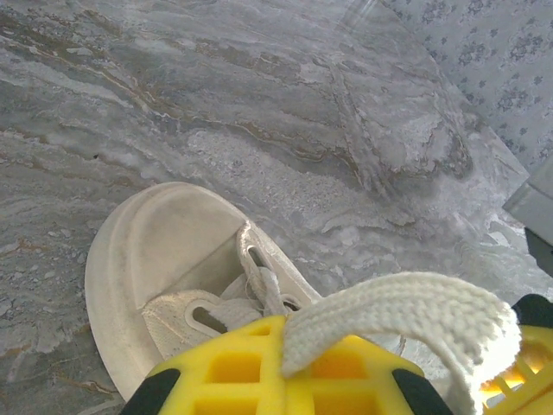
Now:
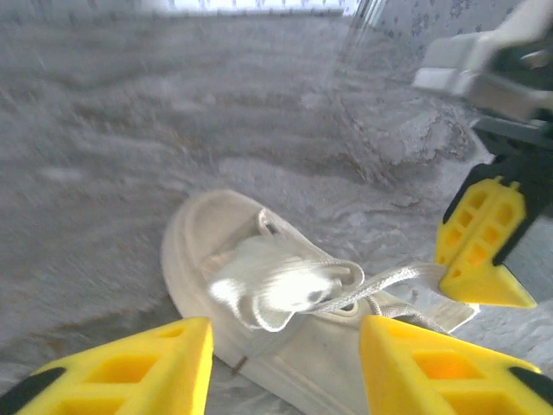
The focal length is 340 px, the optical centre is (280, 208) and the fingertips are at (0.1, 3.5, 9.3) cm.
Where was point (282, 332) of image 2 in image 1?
out of view
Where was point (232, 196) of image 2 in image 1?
[206, 197]
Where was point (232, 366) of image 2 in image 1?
out of view
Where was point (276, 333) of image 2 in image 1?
out of view
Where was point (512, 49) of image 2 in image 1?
out of view
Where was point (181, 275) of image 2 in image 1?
[111, 314]
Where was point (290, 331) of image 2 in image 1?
out of view
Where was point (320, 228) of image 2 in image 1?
[307, 243]
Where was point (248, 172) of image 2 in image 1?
[225, 154]
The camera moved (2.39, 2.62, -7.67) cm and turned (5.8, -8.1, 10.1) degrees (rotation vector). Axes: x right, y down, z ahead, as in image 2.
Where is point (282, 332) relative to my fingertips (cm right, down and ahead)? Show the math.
Same point in image 1: out of view, so can't triangulate
Depth by eye ≈ 19.2 cm
Right of the camera = (x − centre x) × depth / focal length = (282 − 280) × 19.2 / 340 = 0.1 cm
Down from the camera = (y − centre y) × depth / focal length = (332 − 208) × 19.2 / 340 = 7.0 cm
From the fingertips = (right, down, depth) − fingertips = (0.1, 7.0, 19.2) − (0.1, 3.5, 9.3) = (0.0, 3.5, 9.9) cm
Between the fingers? no
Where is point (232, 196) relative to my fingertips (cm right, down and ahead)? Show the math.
Same point in image 1: (206, 197)
Lens distortion: small
With the camera's turn undone = (206, 197) rotated by (-5.8, 8.1, -10.1) degrees = (257, 240)
Parallax in y = 240 − 196 = 44 px
Pixels from centre = 240 − 208 = 32 px
Depth = (focal length × move down − pixels from centre × move ahead) / parallax = (340 × 2.62 − 32 × (-7.67)) / 44 = (890.8 − (-245.44)) / 44 = 1136.24 / 44 = 25.8 cm
Right of the camera = (x − centre x) × depth / focal length = (232 − 280) × 25.8 / 340 = -3.6 cm
Down from the camera = (y − centre y) × depth / focal length = (196 − 208) × 25.8 / 340 = -0.9 cm
From the fingertips = (right, down, depth) − fingertips = (-3.6, -0.9, 25.8) − (0.1, 3.5, 9.3) = (-3.7, -4.4, 16.5) cm
Between the fingers? no
